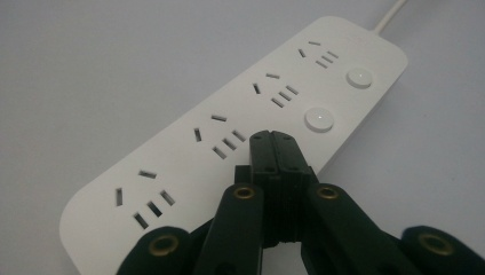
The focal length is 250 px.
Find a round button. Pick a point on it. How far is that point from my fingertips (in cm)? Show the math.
Where the fingertips would meet: pixel (261, 151), depth ≈ 11.2 cm
Round button: pixel (319, 118), depth ≈ 12.6 cm
Forward = object depth − fingertip depth = 12.6 − 11.2 = 1.4 cm
Right of the fingertips ≈ 3.0 cm
Down from the fingertips ≈ -1.6 cm
Straight-line distance = √(forward² + right² + down²) = √(1.4² + 3.0² + (-1.6)²) = 3.7 cm
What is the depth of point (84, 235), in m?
0.094
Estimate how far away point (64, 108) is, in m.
0.161
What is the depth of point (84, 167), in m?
0.141
